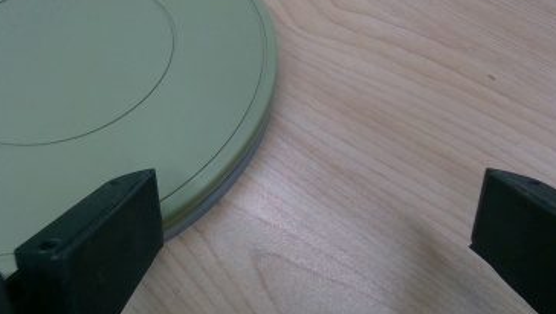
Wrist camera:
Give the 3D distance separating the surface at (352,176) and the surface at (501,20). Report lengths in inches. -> 5 in.
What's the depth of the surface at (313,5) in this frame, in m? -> 0.17 m.
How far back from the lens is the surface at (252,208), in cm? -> 12 cm.
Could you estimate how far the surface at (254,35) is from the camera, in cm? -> 13 cm.
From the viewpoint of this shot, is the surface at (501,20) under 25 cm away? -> Yes.
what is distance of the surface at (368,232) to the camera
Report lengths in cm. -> 11 cm.
